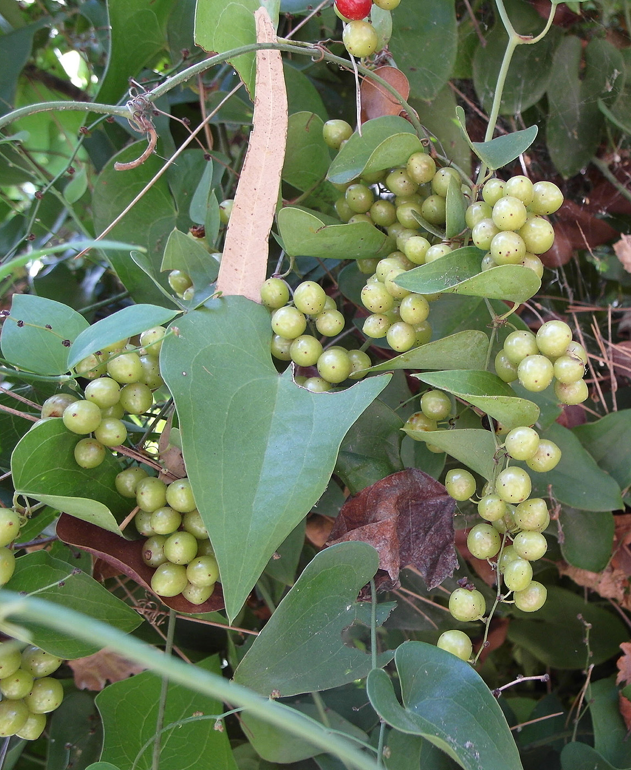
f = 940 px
Size comparison between the dry tan leaf located at column 257, row 176 and the cluster of unripe fruit located at column 109, row 394, please. Which is bigger?
Answer:
The dry tan leaf
Planning a pinch grasp: is the brown plant debris located at column 404, row 525 narrower than the 0.6 inches finger gap? Yes or no?
Answer:
No
Depth reading at the brown plant debris located at column 404, row 525 in inches?
Answer:
9.3 inches
Would you mind estimating how wide the dry tan leaf located at column 257, row 176 is in inches?
Answer:
0.4 inches
Longest visible extent of the green leaf located at column 250, row 437 in inches?
Answer:
2.8 inches
Ignore everything else; how wide is the green leaf located at column 250, row 437 in inches?
Answer:
1.8 inches
